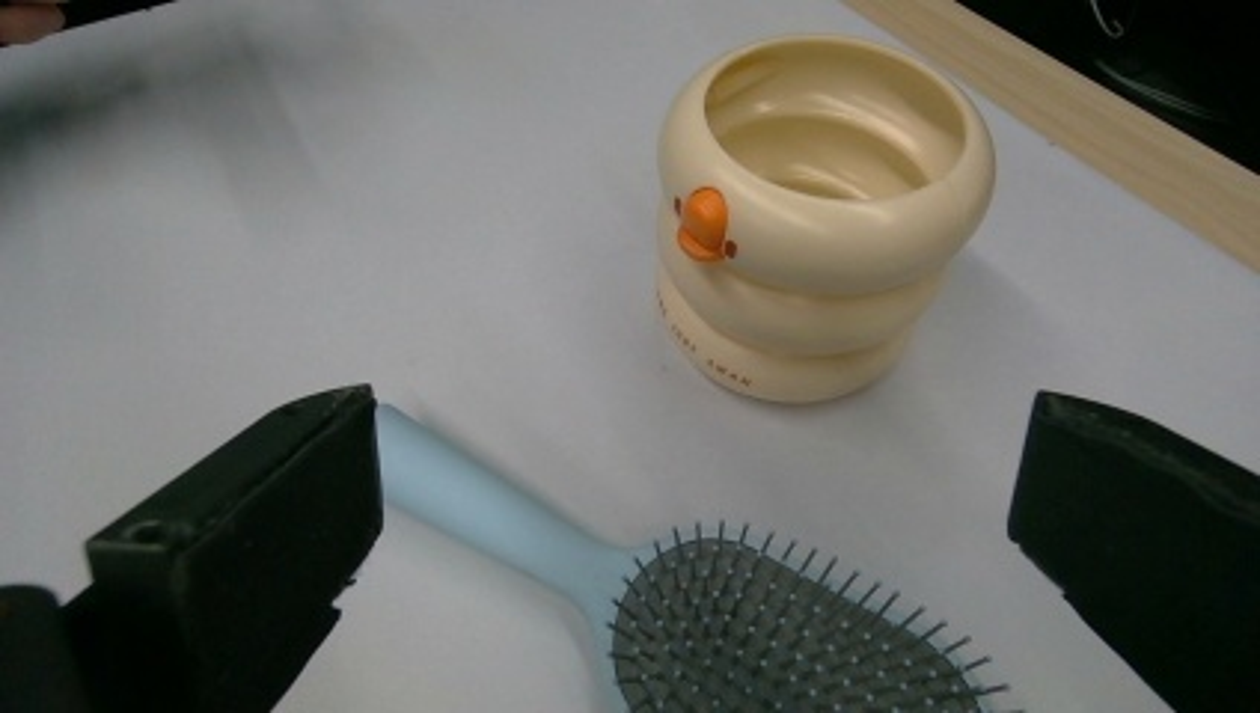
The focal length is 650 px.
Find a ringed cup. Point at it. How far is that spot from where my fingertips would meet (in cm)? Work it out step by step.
Where the fingertips would meet: at (680, 394), depth ≈ 11.2 cm
Ringed cup: at (815, 209), depth ≈ 17.7 cm
Forward = object depth − fingertip depth = 17.7 − 11.2 = 6.5 cm
Right of the fingertips ≈ 4.2 cm
Down from the fingertips ≈ -4.7 cm
Total distance = √(forward² + right² + down²) = √(6.5² + 4.2² + (-4.7)²) = 9.1 cm
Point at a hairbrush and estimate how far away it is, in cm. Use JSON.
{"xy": [714, 610], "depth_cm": 18.9}
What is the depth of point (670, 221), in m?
0.219
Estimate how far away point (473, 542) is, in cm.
21.5
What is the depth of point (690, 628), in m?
0.186
